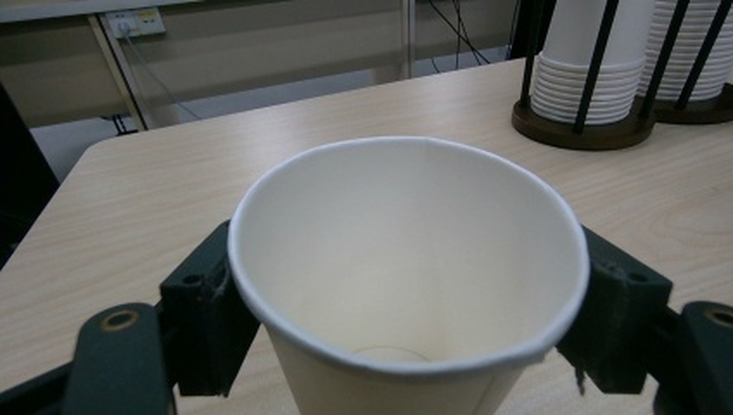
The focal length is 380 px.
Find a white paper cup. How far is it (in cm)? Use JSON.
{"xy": [408, 255], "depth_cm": 10.4}
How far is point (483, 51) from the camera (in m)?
1.755
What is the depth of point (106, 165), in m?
0.325
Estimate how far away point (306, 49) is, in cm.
153.1
